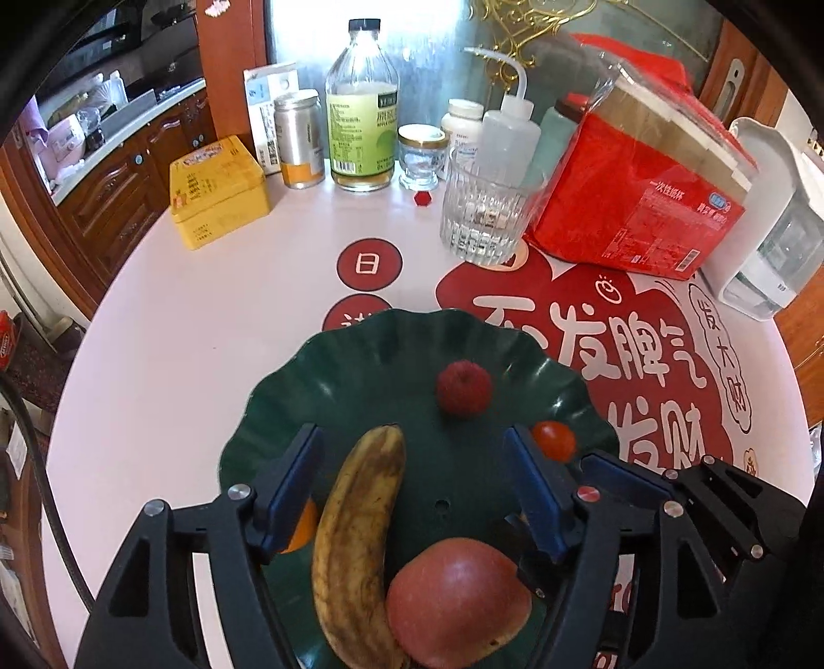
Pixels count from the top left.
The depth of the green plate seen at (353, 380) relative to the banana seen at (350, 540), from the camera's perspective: farther.
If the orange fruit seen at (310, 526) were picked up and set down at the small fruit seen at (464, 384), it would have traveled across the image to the right.
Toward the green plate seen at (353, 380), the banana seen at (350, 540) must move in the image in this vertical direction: up.
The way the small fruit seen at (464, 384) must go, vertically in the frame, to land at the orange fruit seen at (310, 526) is down.
